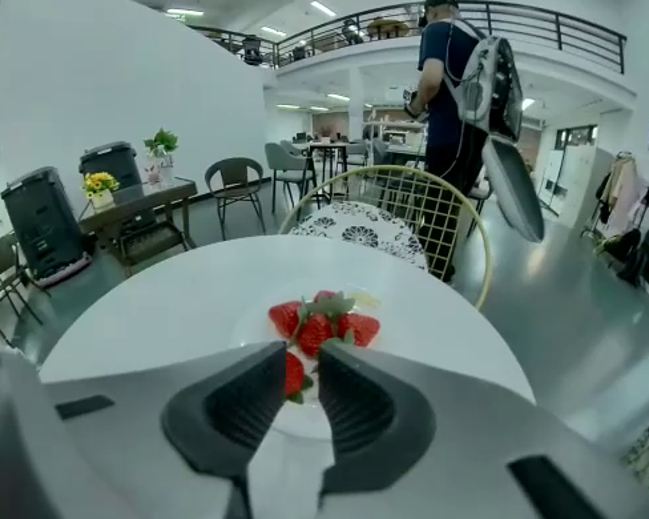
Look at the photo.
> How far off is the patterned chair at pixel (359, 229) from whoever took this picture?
It's roughly 24.0 in from the lens.
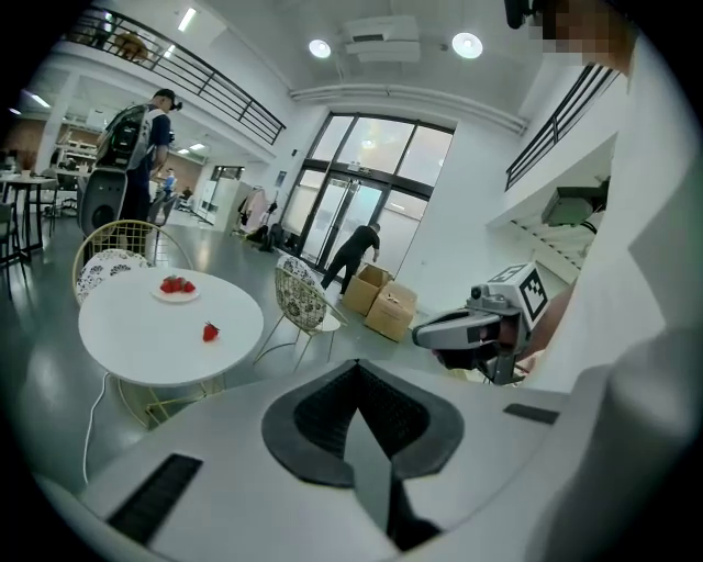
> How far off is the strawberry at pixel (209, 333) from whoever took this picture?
It's roughly 11.2 in from the lens.
